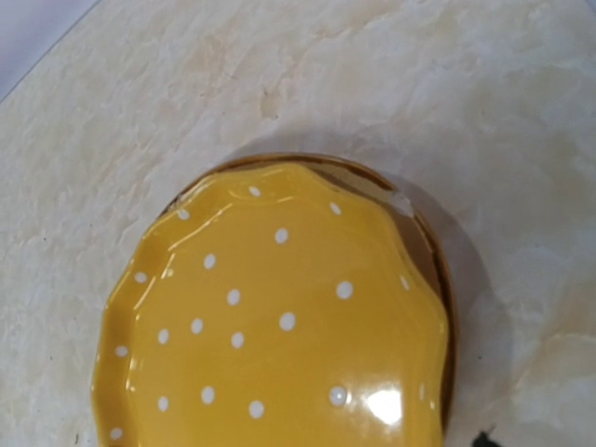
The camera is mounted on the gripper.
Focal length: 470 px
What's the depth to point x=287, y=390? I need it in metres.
Estimated at 0.199 m.
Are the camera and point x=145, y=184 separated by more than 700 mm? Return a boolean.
false
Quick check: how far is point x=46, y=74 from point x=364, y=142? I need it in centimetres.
Roughly 39.4 cm.
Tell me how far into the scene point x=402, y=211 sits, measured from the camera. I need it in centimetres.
Roughly 18.9 cm.
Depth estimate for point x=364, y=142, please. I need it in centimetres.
That's 24.1 cm.
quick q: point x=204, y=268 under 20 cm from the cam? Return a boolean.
false
